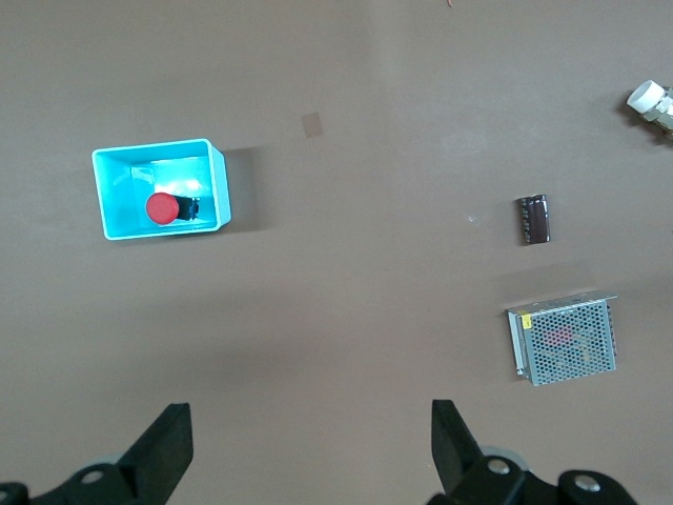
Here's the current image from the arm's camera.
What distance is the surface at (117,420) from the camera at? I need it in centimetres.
60.0 centimetres
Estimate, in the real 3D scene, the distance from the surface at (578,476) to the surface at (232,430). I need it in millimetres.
578 millimetres
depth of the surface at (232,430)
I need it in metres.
0.596 metres
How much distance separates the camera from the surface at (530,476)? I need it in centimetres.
10.6 centimetres
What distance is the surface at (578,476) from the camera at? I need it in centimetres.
10.0 centimetres
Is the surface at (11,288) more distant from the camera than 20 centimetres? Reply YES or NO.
YES
